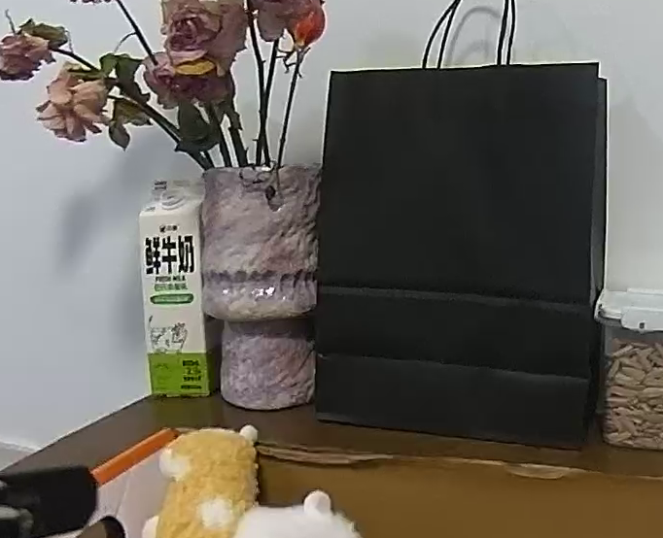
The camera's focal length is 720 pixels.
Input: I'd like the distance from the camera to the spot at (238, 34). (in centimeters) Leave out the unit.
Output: 61.6
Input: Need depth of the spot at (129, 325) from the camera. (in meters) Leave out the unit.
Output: 0.940
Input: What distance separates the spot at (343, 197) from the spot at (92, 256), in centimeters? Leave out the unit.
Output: 45.2
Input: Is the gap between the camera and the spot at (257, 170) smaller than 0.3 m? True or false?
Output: false
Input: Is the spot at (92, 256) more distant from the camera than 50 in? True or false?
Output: false
